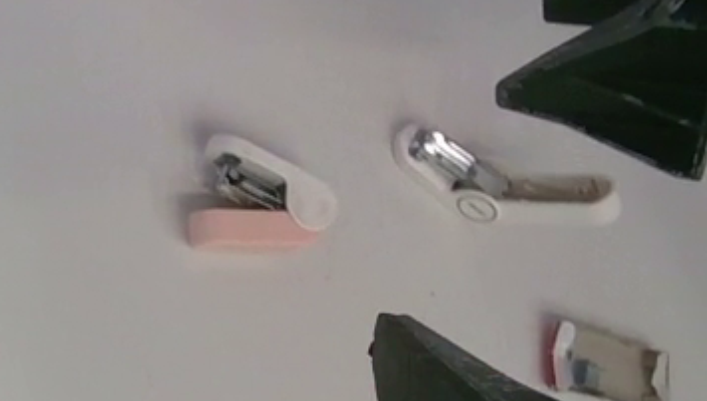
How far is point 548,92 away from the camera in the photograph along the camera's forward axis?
347 millimetres

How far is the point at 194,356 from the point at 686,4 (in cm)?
23.0

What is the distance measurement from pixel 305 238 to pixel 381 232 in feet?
0.205

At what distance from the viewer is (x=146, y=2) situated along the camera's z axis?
1.368ft

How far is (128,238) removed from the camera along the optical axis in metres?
0.377

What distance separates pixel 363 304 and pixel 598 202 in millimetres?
130

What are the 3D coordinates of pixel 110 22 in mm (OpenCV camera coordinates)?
(-117, -86, 403)

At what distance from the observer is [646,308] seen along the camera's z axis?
53.8 cm

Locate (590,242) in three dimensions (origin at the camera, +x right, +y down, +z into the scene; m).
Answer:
(0.131, 0.025, 0.530)

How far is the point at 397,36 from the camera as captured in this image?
19.59 inches

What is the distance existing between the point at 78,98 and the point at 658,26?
234 mm

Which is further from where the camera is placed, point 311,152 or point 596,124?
point 311,152

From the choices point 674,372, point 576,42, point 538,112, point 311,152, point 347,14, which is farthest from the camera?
point 674,372

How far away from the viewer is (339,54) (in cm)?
47.2

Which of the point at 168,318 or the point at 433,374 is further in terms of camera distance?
the point at 168,318

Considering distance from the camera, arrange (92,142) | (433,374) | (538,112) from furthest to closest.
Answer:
(92,142) > (538,112) > (433,374)

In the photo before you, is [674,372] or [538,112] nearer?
[538,112]

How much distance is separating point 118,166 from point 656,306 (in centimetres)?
33.0

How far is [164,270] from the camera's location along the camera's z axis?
1.253 ft

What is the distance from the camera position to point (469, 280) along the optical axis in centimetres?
47.5

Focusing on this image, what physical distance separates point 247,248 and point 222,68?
9.3 centimetres

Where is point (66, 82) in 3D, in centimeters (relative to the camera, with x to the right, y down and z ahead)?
(-13.2, -5.5, 38.2)

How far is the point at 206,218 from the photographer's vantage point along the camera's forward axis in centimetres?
38.1
